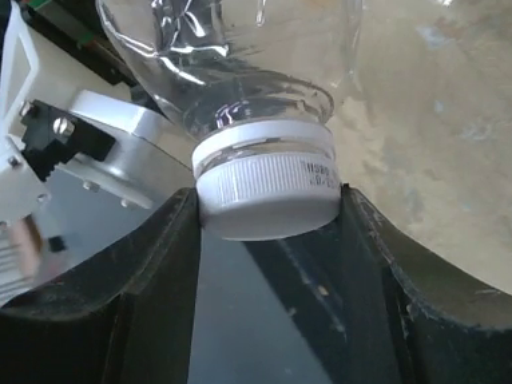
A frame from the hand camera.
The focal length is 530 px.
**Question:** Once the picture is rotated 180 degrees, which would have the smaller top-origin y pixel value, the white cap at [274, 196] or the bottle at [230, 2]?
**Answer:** the white cap

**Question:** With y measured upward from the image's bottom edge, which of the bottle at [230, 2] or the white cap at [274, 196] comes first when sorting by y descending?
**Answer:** the bottle

